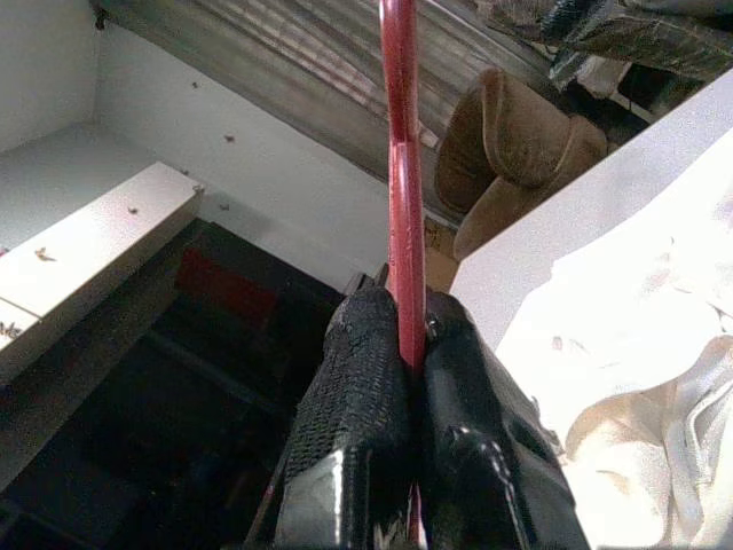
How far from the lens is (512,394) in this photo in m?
0.065

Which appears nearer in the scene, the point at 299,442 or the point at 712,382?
the point at 299,442

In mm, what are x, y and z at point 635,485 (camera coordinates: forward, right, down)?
(193, 111, 88)

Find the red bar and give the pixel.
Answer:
[399,172]

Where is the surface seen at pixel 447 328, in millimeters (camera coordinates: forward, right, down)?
(72, 12, 8)

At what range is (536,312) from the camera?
403mm

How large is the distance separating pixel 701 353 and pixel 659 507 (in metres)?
0.064

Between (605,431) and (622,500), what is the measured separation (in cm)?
2.8

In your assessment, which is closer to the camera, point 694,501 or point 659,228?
point 694,501

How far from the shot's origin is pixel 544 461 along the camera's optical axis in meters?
0.062

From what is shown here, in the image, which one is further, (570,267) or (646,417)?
(570,267)

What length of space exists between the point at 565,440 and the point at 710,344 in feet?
0.247

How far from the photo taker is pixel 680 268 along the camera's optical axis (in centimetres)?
25.2

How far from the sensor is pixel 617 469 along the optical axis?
0.660ft

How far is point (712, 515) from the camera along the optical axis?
165mm

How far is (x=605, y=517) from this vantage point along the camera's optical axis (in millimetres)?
200

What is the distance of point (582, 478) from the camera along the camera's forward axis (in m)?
0.214

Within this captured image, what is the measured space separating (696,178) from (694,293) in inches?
5.42
